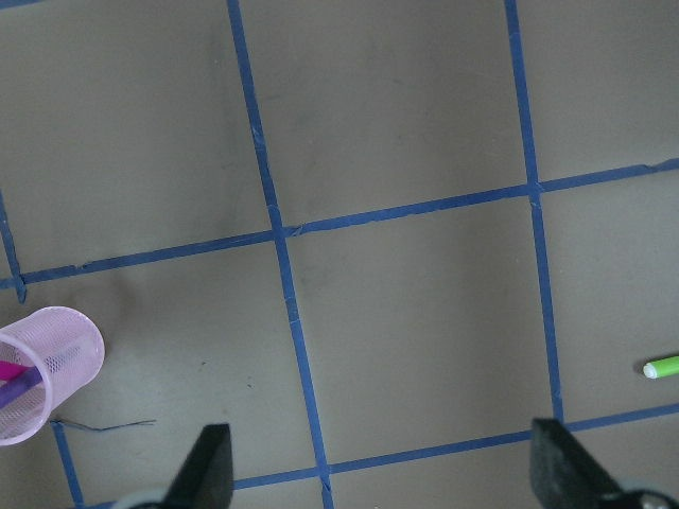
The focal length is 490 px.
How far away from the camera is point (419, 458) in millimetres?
488

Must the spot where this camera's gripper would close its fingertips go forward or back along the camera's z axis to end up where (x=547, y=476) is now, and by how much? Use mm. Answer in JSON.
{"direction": "back", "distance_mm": 27}

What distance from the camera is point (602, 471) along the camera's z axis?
0.115 meters

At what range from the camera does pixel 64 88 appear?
1.406 ft

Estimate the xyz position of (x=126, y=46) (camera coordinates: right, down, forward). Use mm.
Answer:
(-190, -178, 425)

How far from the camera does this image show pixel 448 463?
0.490m

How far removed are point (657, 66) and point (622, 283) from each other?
20.0 centimetres

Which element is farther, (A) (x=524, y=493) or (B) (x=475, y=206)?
(A) (x=524, y=493)

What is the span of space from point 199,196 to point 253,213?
5.0 cm

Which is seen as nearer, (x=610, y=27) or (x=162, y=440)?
(x=610, y=27)

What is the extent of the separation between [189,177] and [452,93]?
0.813 feet

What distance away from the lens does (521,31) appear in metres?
0.431

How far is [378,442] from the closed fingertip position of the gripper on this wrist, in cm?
35.1

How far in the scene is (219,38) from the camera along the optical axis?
0.426 m

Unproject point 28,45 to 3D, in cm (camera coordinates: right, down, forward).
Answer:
(-27.6, -17.9, 42.3)

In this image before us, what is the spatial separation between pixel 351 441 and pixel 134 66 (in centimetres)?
40.2

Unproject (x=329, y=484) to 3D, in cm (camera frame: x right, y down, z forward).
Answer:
(-1.6, 23.3, 49.0)

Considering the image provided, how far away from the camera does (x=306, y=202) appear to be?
1.472ft

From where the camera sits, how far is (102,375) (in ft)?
1.535

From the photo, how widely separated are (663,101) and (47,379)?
0.570 metres

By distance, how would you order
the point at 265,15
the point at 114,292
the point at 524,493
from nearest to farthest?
1. the point at 265,15
2. the point at 114,292
3. the point at 524,493

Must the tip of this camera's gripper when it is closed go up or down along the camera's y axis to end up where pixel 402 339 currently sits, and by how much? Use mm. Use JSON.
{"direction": "down", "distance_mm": 25}

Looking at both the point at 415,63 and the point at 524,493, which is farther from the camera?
the point at 524,493

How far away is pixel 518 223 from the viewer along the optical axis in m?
0.456

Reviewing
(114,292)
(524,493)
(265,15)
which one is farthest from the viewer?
(524,493)

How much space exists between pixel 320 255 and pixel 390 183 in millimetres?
92

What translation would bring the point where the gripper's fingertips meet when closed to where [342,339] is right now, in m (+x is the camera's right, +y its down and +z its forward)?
(-0.014, 0.025, 0.309)
